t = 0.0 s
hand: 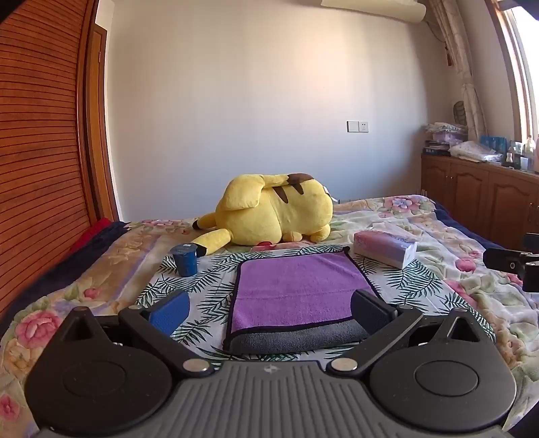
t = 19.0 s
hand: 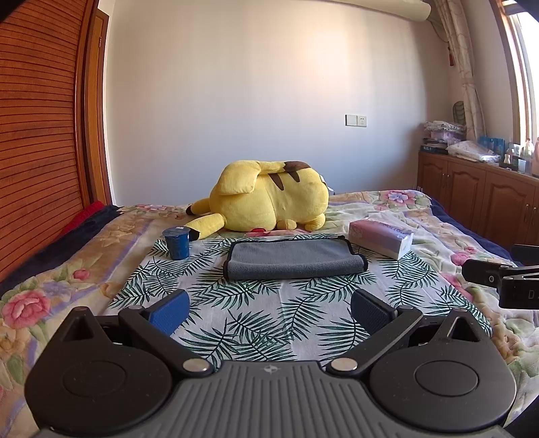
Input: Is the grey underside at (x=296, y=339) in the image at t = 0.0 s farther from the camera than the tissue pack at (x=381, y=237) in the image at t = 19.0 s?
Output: No
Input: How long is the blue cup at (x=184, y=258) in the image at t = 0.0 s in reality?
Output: About 0.08 metres
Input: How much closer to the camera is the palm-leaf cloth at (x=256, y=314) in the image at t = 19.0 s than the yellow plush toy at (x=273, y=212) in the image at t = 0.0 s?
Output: 0.40 metres
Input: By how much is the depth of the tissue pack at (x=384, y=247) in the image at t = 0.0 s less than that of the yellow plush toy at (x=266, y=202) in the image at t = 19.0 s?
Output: 0.20 metres
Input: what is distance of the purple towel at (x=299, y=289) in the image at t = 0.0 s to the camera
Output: About 0.50 metres
